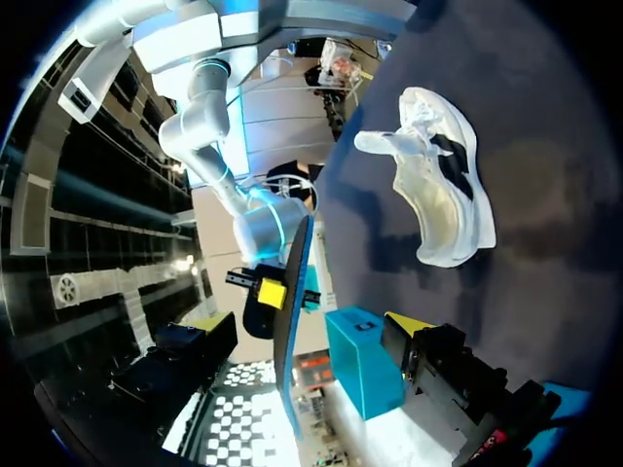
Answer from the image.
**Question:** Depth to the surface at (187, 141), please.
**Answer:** ~15.5 inches

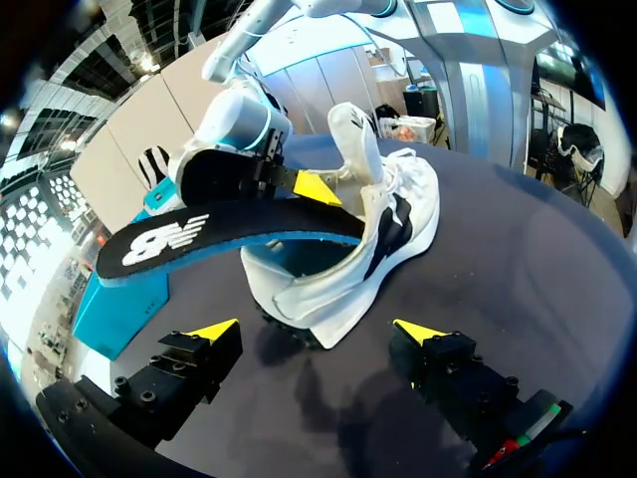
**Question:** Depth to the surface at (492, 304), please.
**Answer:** ~6.0 inches

